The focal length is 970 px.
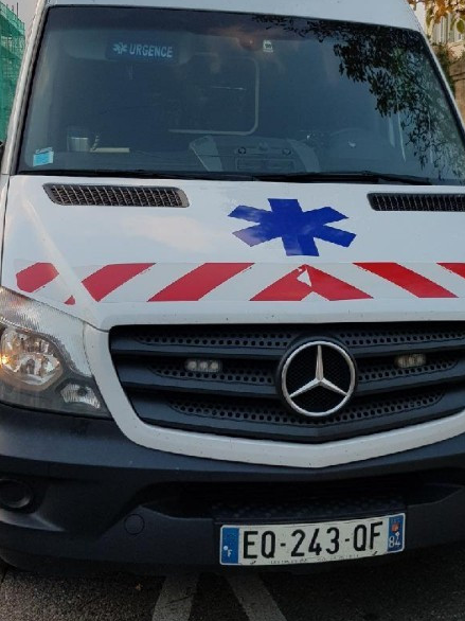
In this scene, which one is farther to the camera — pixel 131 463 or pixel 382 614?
pixel 382 614

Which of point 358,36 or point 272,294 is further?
point 358,36

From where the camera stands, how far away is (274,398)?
2.97 m

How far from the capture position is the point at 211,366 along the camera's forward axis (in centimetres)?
299

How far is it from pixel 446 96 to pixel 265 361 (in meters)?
1.91

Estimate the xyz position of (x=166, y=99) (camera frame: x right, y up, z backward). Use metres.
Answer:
(-0.27, 0.88, -4.02)

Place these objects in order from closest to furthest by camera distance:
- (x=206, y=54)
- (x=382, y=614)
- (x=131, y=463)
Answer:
(x=131, y=463), (x=382, y=614), (x=206, y=54)

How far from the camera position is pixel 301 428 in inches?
117

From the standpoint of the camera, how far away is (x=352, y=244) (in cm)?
322

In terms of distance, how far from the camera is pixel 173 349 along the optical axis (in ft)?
9.72

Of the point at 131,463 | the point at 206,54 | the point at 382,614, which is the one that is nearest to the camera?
the point at 131,463

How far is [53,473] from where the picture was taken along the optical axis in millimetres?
2944

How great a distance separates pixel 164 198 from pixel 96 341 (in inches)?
28.4

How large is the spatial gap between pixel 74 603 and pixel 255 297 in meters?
1.43

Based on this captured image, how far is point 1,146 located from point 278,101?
152 cm

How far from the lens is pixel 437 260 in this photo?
10.6ft

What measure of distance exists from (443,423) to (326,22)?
2143 millimetres

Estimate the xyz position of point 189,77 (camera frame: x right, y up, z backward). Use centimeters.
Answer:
(-18, 99, -410)

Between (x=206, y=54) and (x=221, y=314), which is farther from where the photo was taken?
(x=206, y=54)

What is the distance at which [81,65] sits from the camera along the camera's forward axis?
4094 millimetres

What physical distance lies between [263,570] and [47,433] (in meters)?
0.77

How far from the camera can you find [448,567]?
12.7 feet

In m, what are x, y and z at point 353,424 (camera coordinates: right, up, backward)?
(0.37, -0.35, -3.00)
